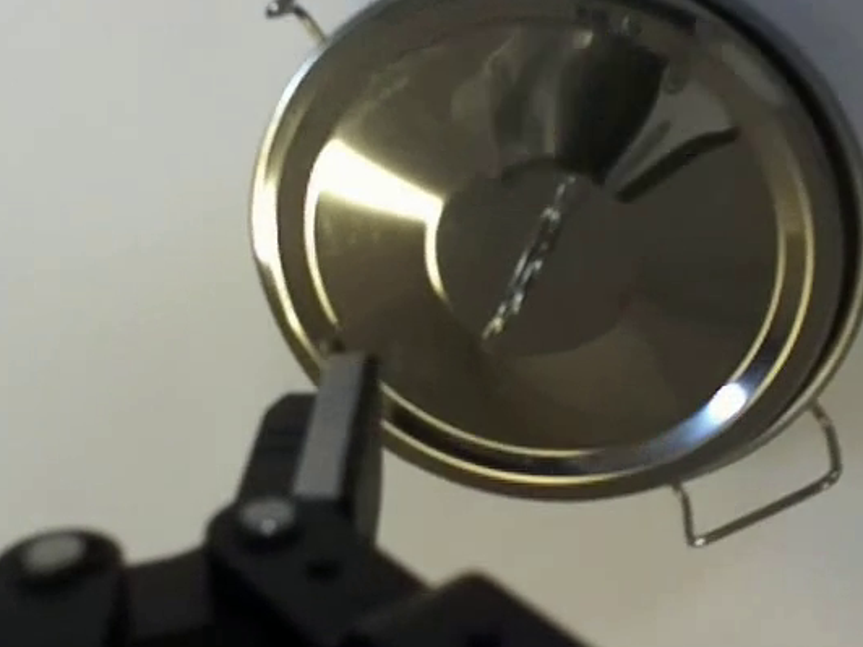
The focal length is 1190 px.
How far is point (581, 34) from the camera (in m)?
0.19
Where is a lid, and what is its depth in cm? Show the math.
Position in the image: (558, 190)
Edges: (340, 30), (784, 417)
Size in the image = √((784 − 340)² + (417 − 30)²) = 589 px
Physical size ≈ 10.2 cm
Depth = focal length × physical size ÷ size in the image = 1190 × 10.2 ÷ 589 = 20.6 cm
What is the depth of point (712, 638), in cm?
28.8
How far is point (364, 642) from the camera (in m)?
0.09
